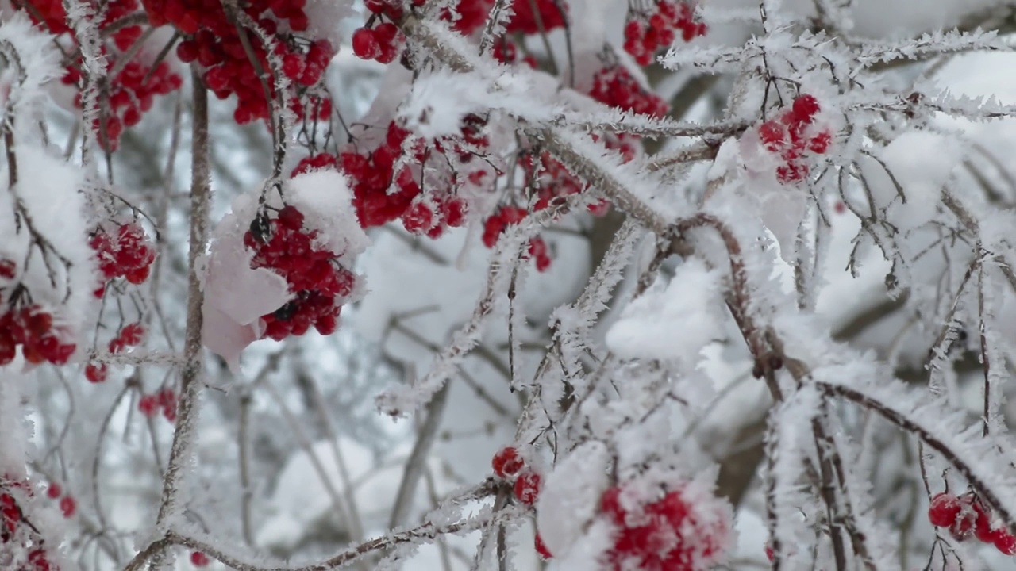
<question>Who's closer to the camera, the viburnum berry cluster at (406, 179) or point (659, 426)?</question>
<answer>point (659, 426)</answer>
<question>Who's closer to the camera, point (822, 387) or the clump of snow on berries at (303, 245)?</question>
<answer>point (822, 387)</answer>
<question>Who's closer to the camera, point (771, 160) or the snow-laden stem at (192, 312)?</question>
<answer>point (771, 160)</answer>
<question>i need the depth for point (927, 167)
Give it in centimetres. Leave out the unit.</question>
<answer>44.1</answer>
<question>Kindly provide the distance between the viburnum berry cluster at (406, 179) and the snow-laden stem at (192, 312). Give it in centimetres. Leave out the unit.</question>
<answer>10.0</answer>
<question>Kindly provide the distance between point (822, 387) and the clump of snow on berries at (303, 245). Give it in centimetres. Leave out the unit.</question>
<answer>20.0</answer>
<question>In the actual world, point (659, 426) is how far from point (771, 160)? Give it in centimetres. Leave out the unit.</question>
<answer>12.7</answer>
